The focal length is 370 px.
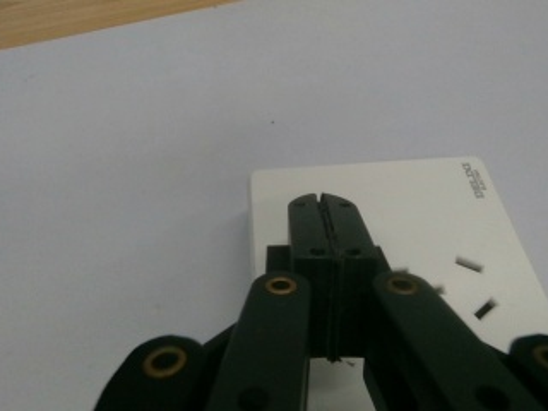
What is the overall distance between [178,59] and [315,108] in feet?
0.26

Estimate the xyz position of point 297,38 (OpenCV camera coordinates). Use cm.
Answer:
(1.3, -9.4, 20.8)

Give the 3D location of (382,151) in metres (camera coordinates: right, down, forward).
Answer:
(0.049, -0.024, 0.165)

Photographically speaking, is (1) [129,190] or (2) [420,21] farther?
(2) [420,21]

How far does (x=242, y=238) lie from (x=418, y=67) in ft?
0.44

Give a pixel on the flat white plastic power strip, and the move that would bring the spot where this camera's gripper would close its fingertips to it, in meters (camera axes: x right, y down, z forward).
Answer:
(396, 223), offset (0.027, -0.001, 0.006)

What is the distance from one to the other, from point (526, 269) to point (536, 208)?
0.173ft

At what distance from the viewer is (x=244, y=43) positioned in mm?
205

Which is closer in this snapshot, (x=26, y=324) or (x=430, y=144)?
(x=26, y=324)

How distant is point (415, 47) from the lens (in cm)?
20.4

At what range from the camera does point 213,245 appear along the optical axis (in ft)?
0.46

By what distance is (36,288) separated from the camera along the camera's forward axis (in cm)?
13.2

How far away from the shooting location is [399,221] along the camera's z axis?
0.12 m

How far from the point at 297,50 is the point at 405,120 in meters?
0.07

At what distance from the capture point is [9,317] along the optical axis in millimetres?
127

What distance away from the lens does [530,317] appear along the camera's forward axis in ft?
0.34

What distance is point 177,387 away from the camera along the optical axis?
54 millimetres

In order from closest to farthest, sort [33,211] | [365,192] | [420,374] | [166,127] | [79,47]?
[420,374], [365,192], [33,211], [166,127], [79,47]
